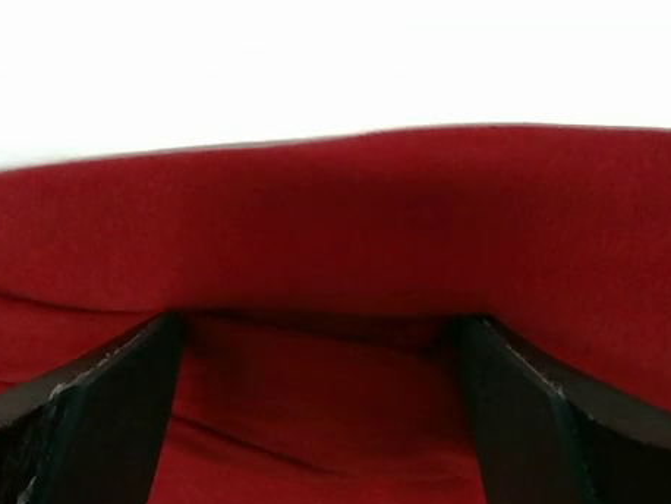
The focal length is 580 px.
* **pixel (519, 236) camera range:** 14 centimetres
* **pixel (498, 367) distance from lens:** 11 centimetres
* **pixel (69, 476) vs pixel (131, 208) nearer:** pixel (69, 476)
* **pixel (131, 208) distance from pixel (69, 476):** 8 centimetres
